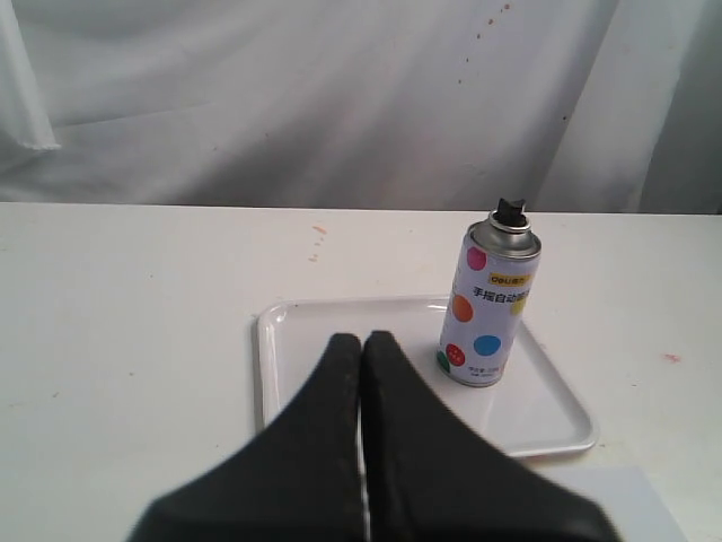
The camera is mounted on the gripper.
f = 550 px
What's the sideways correction so the jaws line up with the paper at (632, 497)? Answer in a sentence.
My estimate is 19.6 cm to the right.
What's the sideways correction so the jaws line up with the spray can? Answer in a sentence.
My estimate is 10.2 cm to the right.
Project the fingertip-to-paper vector onto the approach axis: how long is it? Answer in a sentence.
That'd be 21.6 cm.
In the hand cam, gripper up or down to aim squarely at the paper? Tell me briefly.
Should be down.
the depth at the spray can? Answer in a sentence.
It's about 44.6 cm away.
